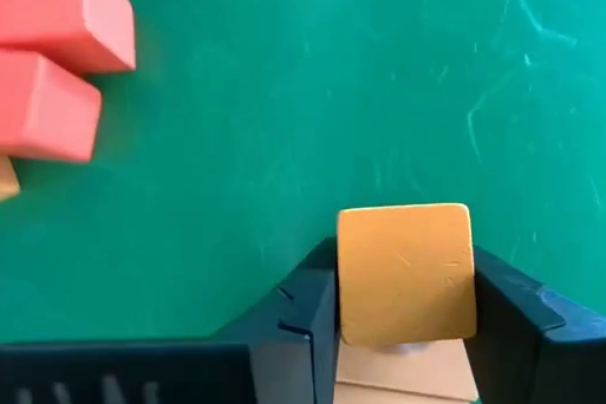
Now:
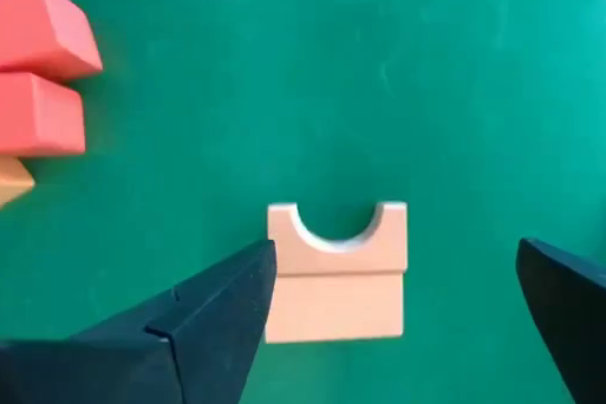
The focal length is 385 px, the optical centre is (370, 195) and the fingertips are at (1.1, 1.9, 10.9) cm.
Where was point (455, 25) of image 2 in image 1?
[565, 76]
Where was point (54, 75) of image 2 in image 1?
[73, 64]
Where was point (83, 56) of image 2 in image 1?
[113, 47]
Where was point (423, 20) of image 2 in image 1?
[528, 65]
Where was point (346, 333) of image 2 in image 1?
out of view
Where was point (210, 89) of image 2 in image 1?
[256, 109]
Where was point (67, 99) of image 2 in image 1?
[82, 95]
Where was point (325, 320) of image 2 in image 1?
out of view
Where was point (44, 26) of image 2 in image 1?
[71, 2]
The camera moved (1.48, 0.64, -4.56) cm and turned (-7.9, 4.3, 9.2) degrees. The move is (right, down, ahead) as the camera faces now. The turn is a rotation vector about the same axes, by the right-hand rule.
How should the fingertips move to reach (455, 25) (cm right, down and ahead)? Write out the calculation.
Same point in image 1: (565, 76)
Lens distortion: small
Without the rotation = (565, 76) rotated by (7.9, -4.3, -9.2) degrees = (514, -9)
Shift in x = 514 - 455 = 59 px
Pixels from centre = 514 - 370 = 144 px
Depth = (focal length * move right - pixels from centre * move ahead) / shift = (385 * 1.48 - 144 * (-4.56)) / 59 = (569.8 - (-656.64)) / 59 = 1226.44 / 59 = 20.8 cm
Right of the camera = (x - centre x) * depth / focal length = (455 - 370) * 20.8 / 385 = 4.6 cm
Down from the camera = (y - centre y) * depth / focal length = (25 - 195) * 20.8 / 385 = -9.2 cm
From the fingertips = (right, down, depth) - fingertips = (4.6, -9.2, 20.8) - (1.1, 1.9, 10.9) = (3.5, -11.1, 9.9) cm
Between the fingers? no
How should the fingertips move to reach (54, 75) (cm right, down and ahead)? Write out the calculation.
Same point in image 1: (73, 64)
Lens distortion: small
Without the rotation = (73, 64) rotated by (7.9, -4.3, -9.2) degrees = (-18, 49)
Shift in x = -18 - 54 = -72 px
Pixels from centre = -18 - 370 = -388 px
Depth = (focal length * move right - pixels from centre * move ahead) / shift = (385 * 1.48 - (-388) * (-4.56)) / (-72) = (569.8 - 1769.28) / (-72) = -1199.48 / (-72) = 16.7 cm
Right of the camera: about -13.9 cm
Down from the camera: about -5.3 cm
From the fingertips = (right, down, depth) - fingertips = (-13.9, -5.3, 16.7) - (1.1, 1.9, 10.9) = (-15.0, -7.2, 5.8) cm
Between the fingers? no
